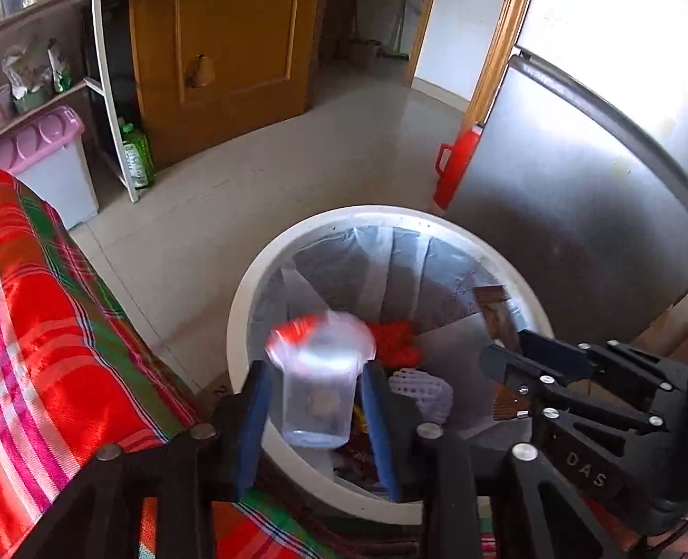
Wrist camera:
larger camera distance the spot at (x=144, y=460) or the spot at (x=388, y=131) - The spot at (x=388, y=131).
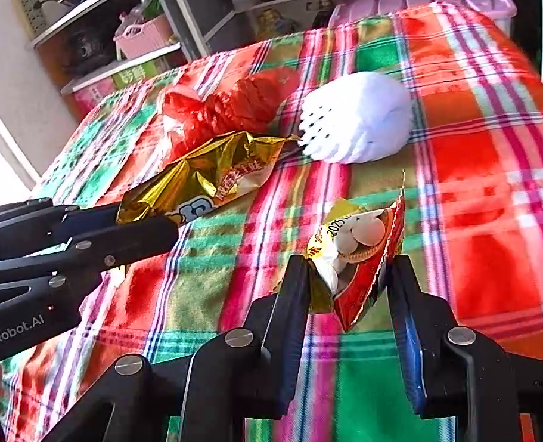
larger camera distance the spot at (x=78, y=92) or the spot at (x=393, y=260) - The spot at (x=78, y=92).
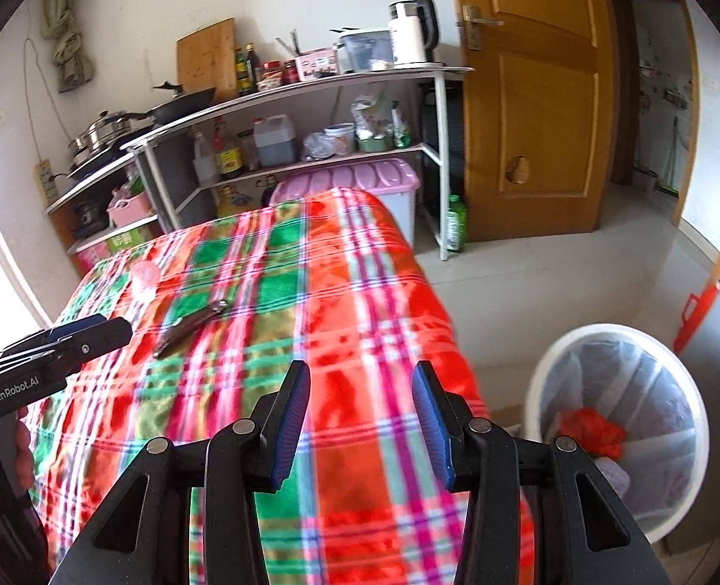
larger camera distance the spot at (x=361, y=479) or the spot at (x=428, y=396) - The spot at (x=361, y=479).
